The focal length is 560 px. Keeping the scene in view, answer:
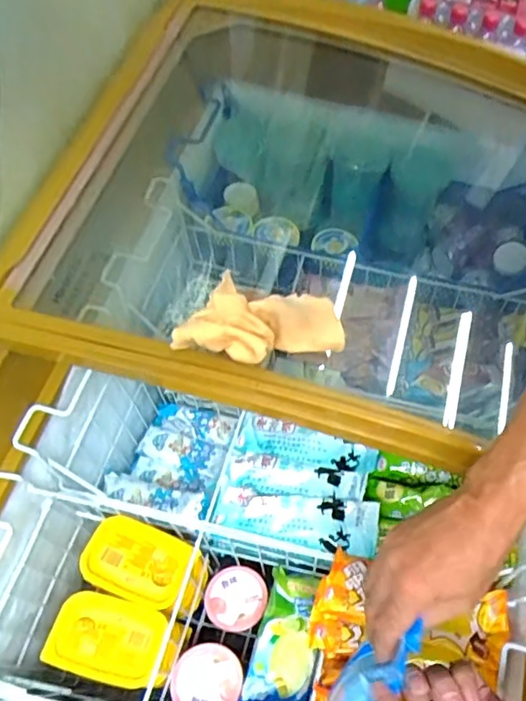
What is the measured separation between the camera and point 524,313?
78.8cm

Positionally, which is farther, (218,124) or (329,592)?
(218,124)

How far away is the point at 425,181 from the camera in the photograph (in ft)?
2.969

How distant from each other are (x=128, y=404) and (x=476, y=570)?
58.8 centimetres

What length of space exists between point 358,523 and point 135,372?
0.996 ft

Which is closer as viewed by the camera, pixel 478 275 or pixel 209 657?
pixel 209 657

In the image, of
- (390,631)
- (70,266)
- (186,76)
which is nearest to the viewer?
(390,631)

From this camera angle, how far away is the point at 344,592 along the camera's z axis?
1.842 feet

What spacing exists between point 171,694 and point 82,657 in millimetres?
112

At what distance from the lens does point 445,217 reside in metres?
0.937

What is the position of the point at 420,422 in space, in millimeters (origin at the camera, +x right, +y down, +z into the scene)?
(146, 67, 502)

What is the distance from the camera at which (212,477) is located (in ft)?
2.707

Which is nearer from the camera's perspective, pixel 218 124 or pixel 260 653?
pixel 260 653

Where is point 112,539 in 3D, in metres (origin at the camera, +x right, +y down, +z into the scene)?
(-0.179, 0.228, 0.672)

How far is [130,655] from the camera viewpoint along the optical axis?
600 millimetres

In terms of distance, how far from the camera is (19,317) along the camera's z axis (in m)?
0.574

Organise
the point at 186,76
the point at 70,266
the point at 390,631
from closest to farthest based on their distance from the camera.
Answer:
the point at 390,631, the point at 70,266, the point at 186,76

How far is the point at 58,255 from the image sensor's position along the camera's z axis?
0.628m

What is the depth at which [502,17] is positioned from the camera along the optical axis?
112.9 centimetres

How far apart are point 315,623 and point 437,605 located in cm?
23.2

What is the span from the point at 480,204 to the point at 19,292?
0.705 m

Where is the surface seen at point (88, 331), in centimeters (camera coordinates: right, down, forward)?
(-16.1, -1.4, 55.6)

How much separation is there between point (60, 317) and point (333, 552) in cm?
38.0
